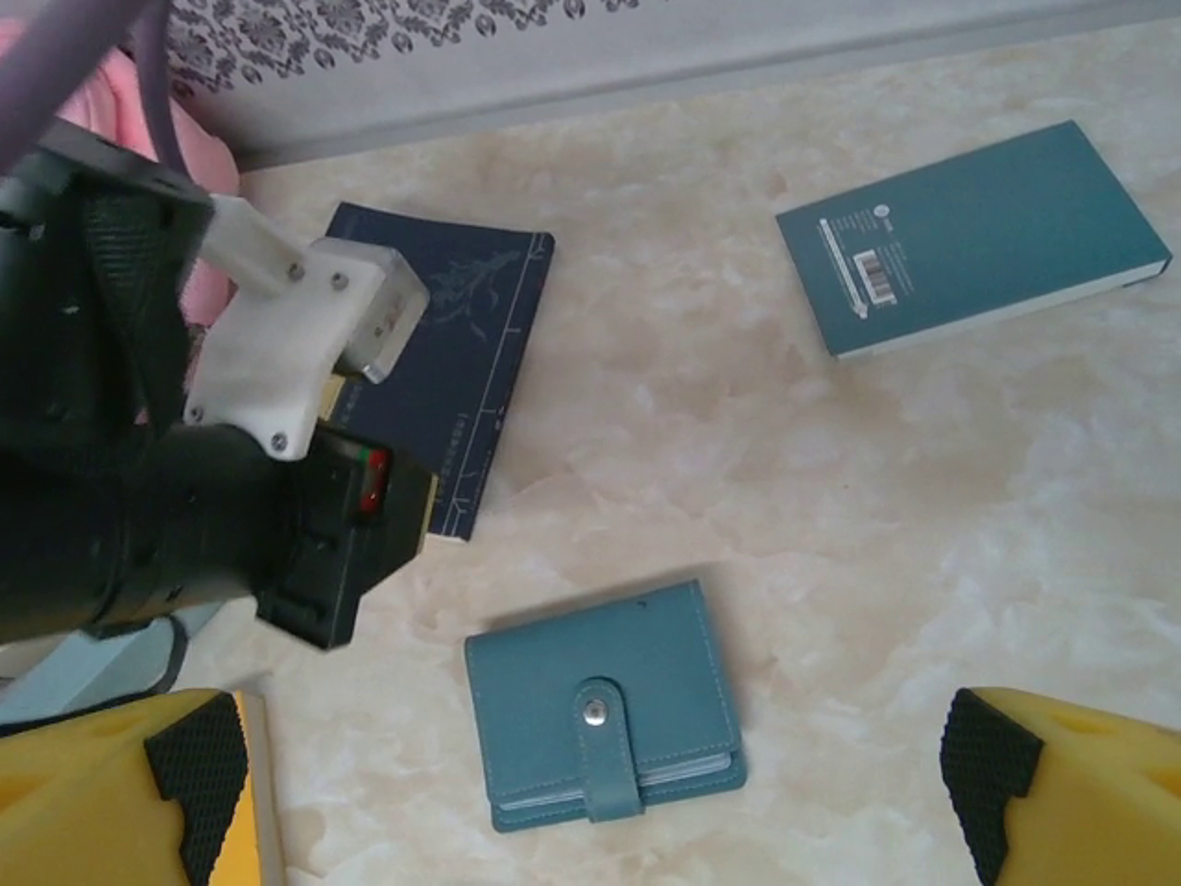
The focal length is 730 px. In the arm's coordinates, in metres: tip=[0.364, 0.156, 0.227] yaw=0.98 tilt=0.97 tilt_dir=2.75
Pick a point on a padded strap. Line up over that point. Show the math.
Padded strap: at (600, 715)
Spot straight below the gripper: (745, 797)
Error right in the image ≈ -0.052 m
Error up in the image ≈ 0.030 m
Image right, in the arm's axes = (cos(yaw), sin(yaw)) = (cos(0.98), sin(0.98)) = (0.557, 0.830)
Image up, in the arm's axes = (-sin(yaw), cos(yaw)) = (-0.830, 0.557)
Move = error right × image right + error up × image up = -0.052 × (0.557, 0.830) + 0.030 × (-0.830, 0.557) = (-0.054, -0.026) m
Target = tip + move = (0.364, 0.156) + (-0.054, -0.026) = (0.310, 0.130) m
Distance to move = √((-0.054)² + (-0.026)²) = 0.060 m
Lined up already (within 0.02 m)? 0.060 ≥ 0.02, so no
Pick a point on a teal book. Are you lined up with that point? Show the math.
Teal book: at (1019, 226)
Spot straight below the gripper: (745, 797)
Error right in the image ≈ 0.154 m
Error up in the image ≈ 0.238 m
Image right, in the arm's axes = (cos(yaw), sin(yaw)) = (cos(0.98), sin(0.98)) = (0.557, 0.830)
Image up, in the arm's axes = (-sin(yaw), cos(yaw)) = (-0.830, 0.557)
Move = error right × image right + error up × image up = 0.154 × (0.557, 0.830) + 0.238 × (-0.830, 0.557) = (-0.112, 0.260) m
Target = tip + move = (0.364, 0.156) + (-0.112, 0.260) = (0.252, 0.416) m
Distance to move = √((-0.112)² + 0.260²) = 0.283 m
Lined up (within 0.02 m)? 0.283 ≥ 0.02, so no
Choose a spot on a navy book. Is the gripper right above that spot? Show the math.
Navy book: at (440, 407)
Spot straight below the gripper: (745, 797)
Error right in the image ≈ -0.135 m
Error up in the image ≈ 0.185 m
Image right, in the arm's axes = (cos(yaw), sin(yaw)) = (cos(0.98), sin(0.98)) = (0.557, 0.830)
Image up, in the arm's axes = (-sin(yaw), cos(yaw)) = (-0.830, 0.557)
Move = error right × image right + error up × image up = -0.135 × (0.557, 0.830) + 0.185 × (-0.830, 0.557) = (-0.229, -0.009) m
Target = tip + move = (0.364, 0.156) + (-0.229, -0.009) = (0.135, 0.147) m
Distance to move = √((-0.229)² + (-0.009)²) = 0.229 m
Lined up (within 0.02 m)? 0.229 ≥ 0.02, so no
